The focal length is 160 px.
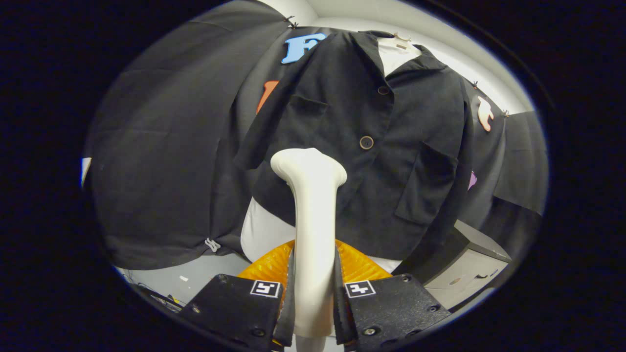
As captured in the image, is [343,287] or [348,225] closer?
[343,287]

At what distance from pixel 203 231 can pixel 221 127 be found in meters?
0.838

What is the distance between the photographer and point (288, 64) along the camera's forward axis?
625 millimetres

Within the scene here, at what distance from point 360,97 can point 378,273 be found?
28.3cm

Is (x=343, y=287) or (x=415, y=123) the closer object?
(x=343, y=287)

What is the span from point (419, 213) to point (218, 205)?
102.3 centimetres

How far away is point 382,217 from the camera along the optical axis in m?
0.235

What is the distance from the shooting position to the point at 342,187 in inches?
9.36

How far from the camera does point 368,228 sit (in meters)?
0.240

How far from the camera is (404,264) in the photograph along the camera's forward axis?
295mm

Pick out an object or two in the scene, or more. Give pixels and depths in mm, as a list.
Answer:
- white mannequin (264, 230): 260 mm
- black buttoned jacket (381, 146): 230 mm
- white plastic garment steamer (313, 215): 121 mm

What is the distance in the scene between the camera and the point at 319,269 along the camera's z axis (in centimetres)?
9.3

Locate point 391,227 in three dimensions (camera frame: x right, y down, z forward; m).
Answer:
(0.125, 0.095, 0.232)

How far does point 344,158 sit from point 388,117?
11.3cm

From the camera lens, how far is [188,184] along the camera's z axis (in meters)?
0.635

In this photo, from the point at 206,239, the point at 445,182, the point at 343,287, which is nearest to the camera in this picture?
the point at 343,287

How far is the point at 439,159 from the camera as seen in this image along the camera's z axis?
0.210 metres

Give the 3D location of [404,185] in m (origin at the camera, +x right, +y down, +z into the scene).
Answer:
(0.141, 0.014, 0.228)
